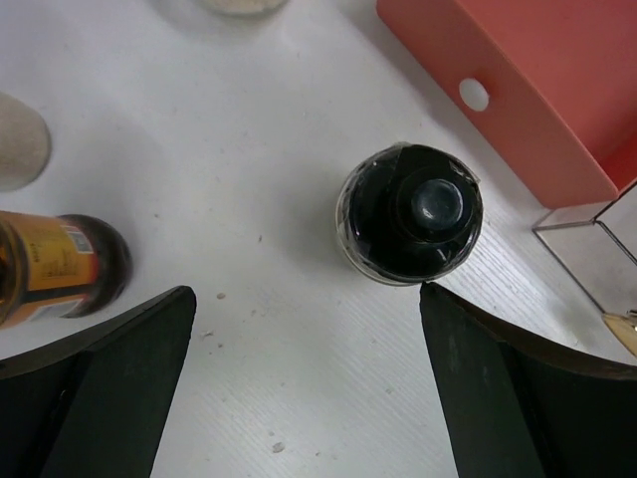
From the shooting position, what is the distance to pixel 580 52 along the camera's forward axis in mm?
265

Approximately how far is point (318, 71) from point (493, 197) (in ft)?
0.475

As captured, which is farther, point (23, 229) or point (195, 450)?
point (195, 450)

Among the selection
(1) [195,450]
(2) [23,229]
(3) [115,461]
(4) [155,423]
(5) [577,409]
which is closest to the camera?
(5) [577,409]

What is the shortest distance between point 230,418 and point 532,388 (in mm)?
228

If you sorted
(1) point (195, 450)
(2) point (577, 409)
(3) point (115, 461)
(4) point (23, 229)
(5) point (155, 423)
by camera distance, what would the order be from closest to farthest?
(2) point (577, 409) → (3) point (115, 461) → (5) point (155, 423) → (4) point (23, 229) → (1) point (195, 450)

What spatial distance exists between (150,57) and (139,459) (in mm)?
254

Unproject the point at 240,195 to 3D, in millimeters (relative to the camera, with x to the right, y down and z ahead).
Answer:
(-53, -31, 262)

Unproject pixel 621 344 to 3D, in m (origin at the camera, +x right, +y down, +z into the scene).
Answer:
(0.200, 0.068, 0.259)

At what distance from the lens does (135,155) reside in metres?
0.263

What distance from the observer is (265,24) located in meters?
0.266

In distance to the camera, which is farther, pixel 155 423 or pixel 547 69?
pixel 547 69

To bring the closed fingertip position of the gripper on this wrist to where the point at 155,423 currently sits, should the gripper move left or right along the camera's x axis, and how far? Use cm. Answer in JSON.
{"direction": "left", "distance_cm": 4.3}

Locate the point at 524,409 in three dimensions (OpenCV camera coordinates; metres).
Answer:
(0.039, 0.032, 0.075)

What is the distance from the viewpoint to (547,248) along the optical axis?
0.260 metres

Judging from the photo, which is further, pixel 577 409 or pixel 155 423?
pixel 155 423

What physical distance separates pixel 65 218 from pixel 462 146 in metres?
0.253

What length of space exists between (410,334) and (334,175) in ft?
0.381

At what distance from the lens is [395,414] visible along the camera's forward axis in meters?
0.257

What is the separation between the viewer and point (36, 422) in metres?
0.068

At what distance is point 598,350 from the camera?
259 millimetres

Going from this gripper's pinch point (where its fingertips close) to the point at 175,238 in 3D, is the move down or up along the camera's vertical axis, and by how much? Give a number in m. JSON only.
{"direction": "up", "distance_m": 0.021}

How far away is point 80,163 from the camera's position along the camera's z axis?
0.864ft

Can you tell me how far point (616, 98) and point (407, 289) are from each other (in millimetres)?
192

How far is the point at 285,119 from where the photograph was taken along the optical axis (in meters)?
0.264

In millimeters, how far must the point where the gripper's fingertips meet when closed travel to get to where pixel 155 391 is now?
61

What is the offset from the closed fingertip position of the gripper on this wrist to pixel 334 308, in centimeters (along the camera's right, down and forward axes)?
(1.5, 2.4, 11.1)
